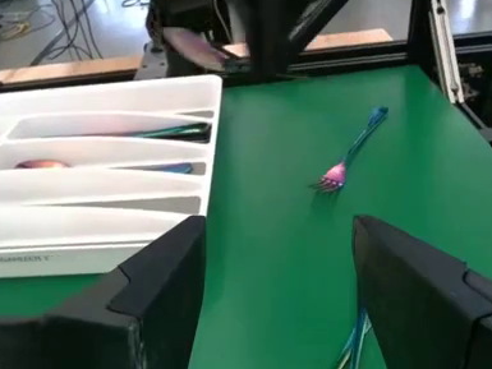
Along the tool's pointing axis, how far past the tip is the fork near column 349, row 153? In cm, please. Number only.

35.7

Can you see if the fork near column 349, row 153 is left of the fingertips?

No

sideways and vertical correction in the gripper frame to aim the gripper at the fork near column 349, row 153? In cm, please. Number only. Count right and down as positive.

[10.4, 9.7]

